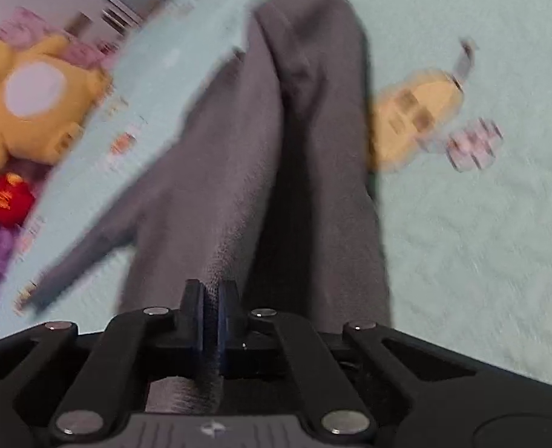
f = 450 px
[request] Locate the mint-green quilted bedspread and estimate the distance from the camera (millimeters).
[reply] column 547, row 213, 191 mm
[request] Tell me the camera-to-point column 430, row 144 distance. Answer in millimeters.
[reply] The depth is 275 mm.
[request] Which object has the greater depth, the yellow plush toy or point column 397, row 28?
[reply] Probably the yellow plush toy.
